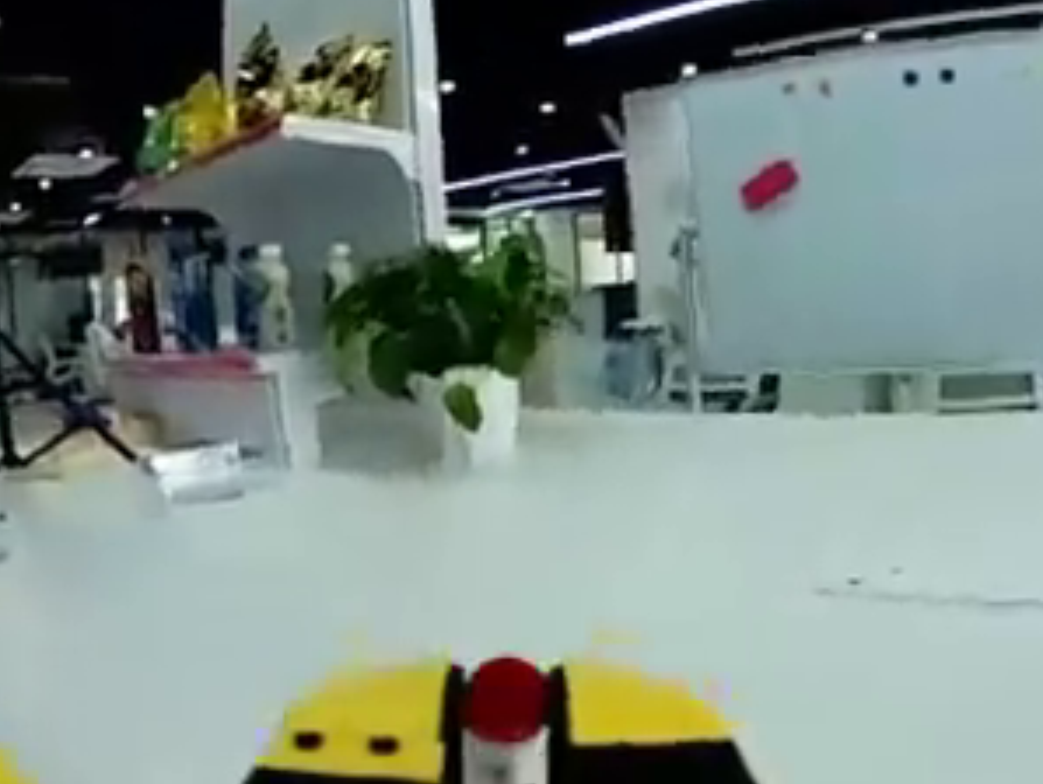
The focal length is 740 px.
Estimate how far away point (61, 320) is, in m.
5.613
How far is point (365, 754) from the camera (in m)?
0.073
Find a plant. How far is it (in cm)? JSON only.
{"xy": [428, 309], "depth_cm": 96.4}
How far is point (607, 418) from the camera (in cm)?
120.7
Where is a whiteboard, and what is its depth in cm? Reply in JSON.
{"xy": [957, 222], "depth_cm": 111.5}
